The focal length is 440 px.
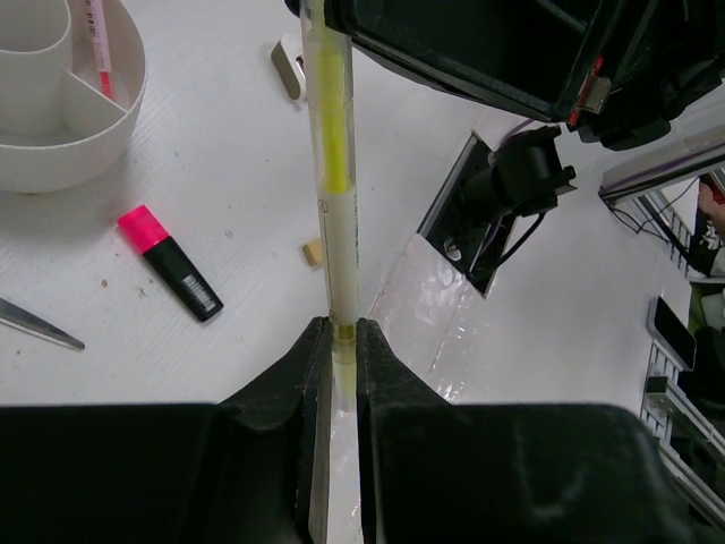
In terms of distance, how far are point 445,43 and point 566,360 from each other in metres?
0.62

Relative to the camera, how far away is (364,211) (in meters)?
0.49

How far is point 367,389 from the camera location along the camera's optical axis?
0.09 m

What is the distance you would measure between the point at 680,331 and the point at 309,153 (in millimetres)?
775

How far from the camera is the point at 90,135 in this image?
310 millimetres

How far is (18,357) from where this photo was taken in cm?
30.0

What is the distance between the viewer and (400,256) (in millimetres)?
506

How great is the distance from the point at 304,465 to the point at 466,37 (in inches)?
3.86

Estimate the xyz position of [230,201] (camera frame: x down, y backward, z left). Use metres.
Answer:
(-0.071, -0.408, 0.125)

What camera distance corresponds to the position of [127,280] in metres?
0.35

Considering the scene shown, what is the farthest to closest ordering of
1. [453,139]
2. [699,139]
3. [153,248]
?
[699,139] > [453,139] > [153,248]

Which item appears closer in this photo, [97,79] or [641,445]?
[641,445]

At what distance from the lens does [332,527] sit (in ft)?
1.29

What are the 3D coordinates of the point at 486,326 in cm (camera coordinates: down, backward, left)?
(6.1, -55.7, -15.2)

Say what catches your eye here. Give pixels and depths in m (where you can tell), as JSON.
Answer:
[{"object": "pink cap", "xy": [143, 228], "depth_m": 0.347}, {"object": "round white plastic desk organiser", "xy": [68, 136]}, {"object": "small tan eraser", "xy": [312, 253], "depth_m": 0.433}]

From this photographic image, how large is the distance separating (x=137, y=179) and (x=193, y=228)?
0.06 metres

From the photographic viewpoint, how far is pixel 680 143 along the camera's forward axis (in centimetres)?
66.8

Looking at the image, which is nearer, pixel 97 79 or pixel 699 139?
pixel 97 79
